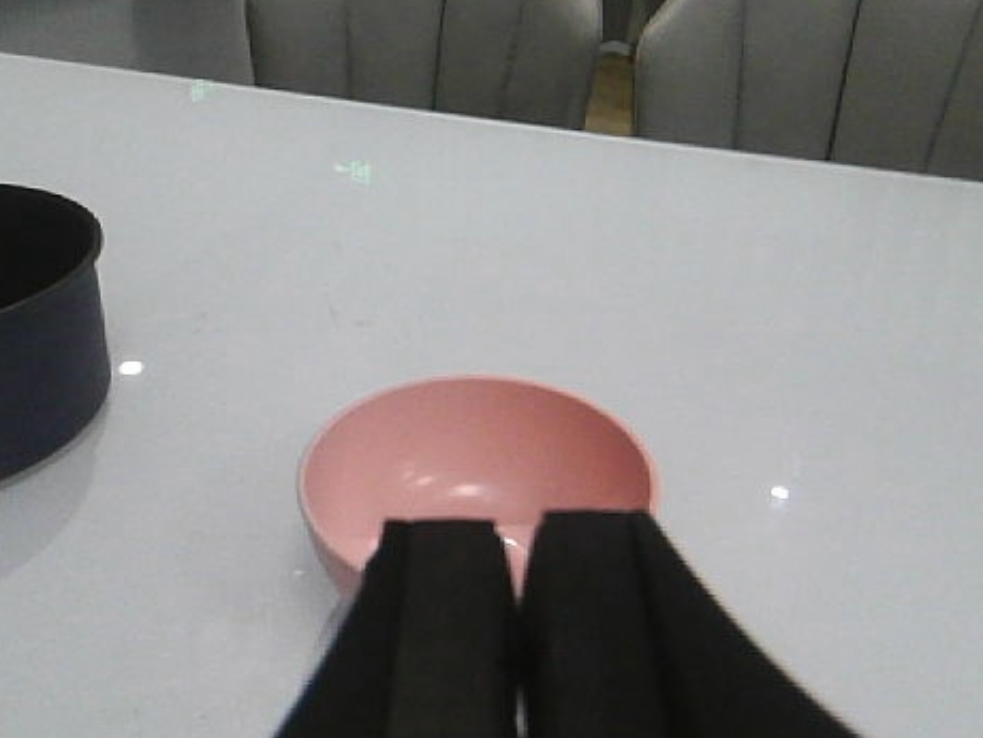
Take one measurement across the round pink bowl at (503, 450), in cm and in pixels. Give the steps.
Real size ≈ 13.3 cm
Edge pixels: (299, 488), (652, 474)
Size in the image = √((652 - 299)² + (488 - 474)²) = 353 px
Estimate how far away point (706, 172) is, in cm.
84.0
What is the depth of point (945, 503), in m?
0.475
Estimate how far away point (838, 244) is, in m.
0.723
